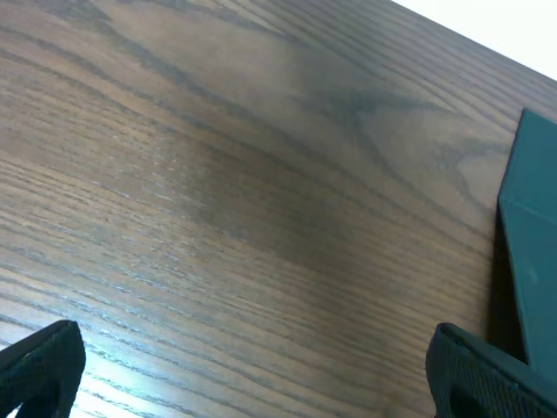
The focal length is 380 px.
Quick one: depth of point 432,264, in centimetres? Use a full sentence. In this image, the depth of point 432,264 is roughly 27.0 cm.
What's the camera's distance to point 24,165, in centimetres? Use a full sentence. Measured from the camera, point 24,165 is 21.2 cm away.
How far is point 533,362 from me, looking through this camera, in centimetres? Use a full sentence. Point 533,362 lies at roughly 21.6 cm from the camera.
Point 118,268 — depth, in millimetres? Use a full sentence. Measured from the camera, point 118,268 is 219 mm away.
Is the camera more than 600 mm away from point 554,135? no
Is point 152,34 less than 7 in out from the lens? no
